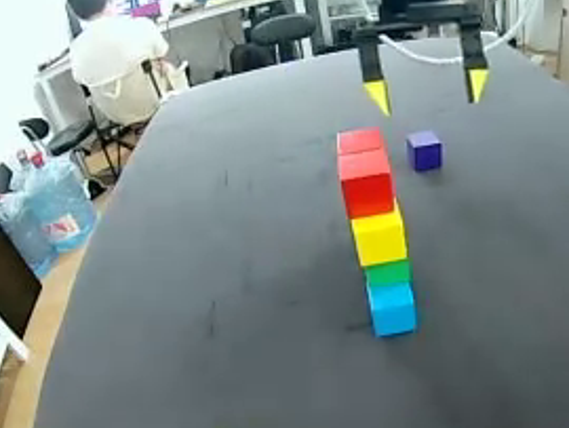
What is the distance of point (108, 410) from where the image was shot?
1.053 feet

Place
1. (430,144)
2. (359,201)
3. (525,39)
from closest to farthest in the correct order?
(359,201)
(430,144)
(525,39)

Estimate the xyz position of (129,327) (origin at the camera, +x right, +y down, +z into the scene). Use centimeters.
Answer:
(-14.8, 9.8, 38.8)

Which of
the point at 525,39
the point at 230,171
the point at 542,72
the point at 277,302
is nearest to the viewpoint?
the point at 277,302

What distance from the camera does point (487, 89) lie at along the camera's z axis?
0.59m

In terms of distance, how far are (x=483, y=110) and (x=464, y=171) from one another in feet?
0.52

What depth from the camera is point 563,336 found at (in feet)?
0.85

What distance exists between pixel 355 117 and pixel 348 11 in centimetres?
244.0

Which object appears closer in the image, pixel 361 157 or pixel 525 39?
pixel 361 157

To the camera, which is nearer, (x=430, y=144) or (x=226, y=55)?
(x=430, y=144)

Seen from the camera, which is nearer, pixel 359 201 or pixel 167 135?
pixel 359 201

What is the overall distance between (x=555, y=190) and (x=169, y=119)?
640 mm

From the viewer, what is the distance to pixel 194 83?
9.683 feet

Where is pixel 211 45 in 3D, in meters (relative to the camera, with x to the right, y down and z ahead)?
(-0.534, -1.130, 2.830)

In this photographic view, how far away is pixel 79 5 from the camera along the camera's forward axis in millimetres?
1793

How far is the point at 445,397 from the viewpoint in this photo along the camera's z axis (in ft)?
0.84

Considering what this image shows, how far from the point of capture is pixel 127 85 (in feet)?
6.67

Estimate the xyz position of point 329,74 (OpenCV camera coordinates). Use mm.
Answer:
(70, -246, 757)

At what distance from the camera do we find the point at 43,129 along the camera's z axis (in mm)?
2076

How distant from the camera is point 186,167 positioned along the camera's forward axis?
0.60 m

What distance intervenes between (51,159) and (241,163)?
185.9cm

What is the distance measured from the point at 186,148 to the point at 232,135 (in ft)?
0.24

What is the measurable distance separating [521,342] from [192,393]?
0.25 metres
